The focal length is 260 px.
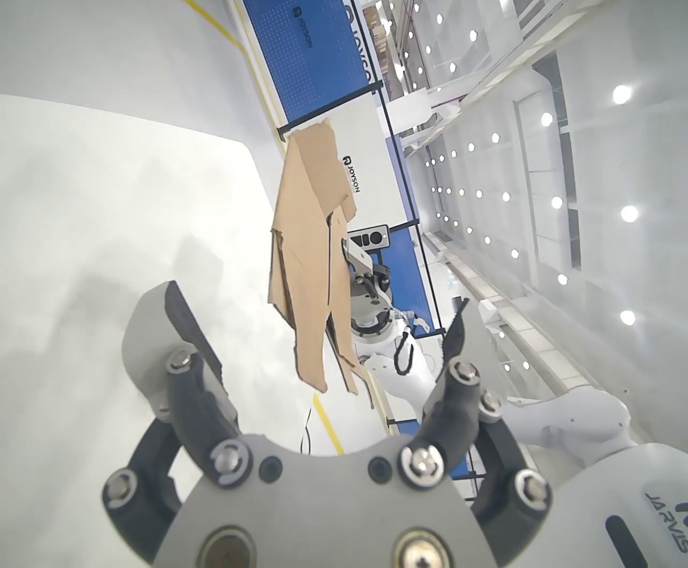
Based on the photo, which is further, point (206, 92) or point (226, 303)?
point (206, 92)

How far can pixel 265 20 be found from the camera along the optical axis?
2.435 metres

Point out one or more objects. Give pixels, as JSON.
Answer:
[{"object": "carton", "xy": [308, 242]}]

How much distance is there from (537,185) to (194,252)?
19.003 feet

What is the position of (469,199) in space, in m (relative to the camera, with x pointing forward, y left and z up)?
(6.266, -3.484, 2.197)

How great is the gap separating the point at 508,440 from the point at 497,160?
6.563 meters

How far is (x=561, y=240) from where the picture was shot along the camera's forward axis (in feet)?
13.553

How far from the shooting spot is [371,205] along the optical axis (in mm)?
2941

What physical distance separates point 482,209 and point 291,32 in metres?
5.357

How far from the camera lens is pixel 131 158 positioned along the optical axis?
286 millimetres

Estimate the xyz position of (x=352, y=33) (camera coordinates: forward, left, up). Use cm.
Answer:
(234.3, -22.7, 245.8)

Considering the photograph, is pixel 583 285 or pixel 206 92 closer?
pixel 206 92

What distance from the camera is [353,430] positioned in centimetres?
256.1

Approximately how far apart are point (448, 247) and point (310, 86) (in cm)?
567.4

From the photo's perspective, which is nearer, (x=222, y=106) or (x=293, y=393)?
(x=293, y=393)

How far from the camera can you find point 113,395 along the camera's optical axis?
0.705 feet

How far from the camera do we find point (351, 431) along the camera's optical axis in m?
2.499

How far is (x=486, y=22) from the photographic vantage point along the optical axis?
12.434 ft
